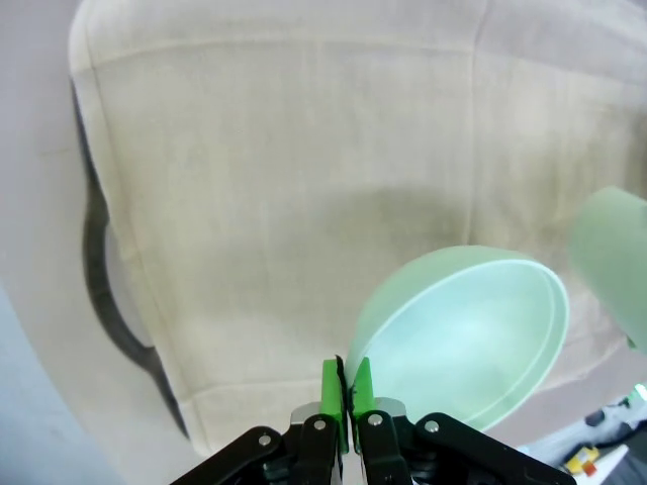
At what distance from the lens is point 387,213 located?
20.1 cm

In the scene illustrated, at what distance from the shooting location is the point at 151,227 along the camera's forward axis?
17.6 cm

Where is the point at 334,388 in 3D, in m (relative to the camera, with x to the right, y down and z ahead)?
(0.006, 0.048, 0.121)

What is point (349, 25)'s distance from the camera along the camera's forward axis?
154mm

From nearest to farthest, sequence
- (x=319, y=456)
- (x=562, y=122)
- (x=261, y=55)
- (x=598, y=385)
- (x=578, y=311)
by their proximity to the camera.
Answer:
(x=319, y=456) → (x=261, y=55) → (x=562, y=122) → (x=578, y=311) → (x=598, y=385)

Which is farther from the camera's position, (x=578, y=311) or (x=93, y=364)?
(x=578, y=311)

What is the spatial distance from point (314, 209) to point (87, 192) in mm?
121

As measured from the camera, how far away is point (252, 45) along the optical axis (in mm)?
150

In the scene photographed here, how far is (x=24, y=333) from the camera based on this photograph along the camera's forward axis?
18.0 centimetres

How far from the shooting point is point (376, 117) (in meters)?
0.179

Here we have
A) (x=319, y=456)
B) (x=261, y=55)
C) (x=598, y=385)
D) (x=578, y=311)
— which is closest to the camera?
(x=319, y=456)

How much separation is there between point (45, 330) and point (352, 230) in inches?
7.91

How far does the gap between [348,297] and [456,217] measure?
0.269ft

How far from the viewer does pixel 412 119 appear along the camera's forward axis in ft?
0.600

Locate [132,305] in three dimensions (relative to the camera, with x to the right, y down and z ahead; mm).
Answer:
(-106, 32, 191)

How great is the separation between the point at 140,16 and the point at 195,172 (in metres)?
0.083

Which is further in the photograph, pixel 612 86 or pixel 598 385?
pixel 598 385

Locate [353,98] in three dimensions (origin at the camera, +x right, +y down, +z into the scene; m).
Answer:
(0.018, -0.076, 0.172)

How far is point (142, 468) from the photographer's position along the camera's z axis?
0.256m

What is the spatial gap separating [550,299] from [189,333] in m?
0.199

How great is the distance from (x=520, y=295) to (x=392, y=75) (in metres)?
0.125

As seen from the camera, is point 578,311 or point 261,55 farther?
point 578,311

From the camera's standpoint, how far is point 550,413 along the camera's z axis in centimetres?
39.9
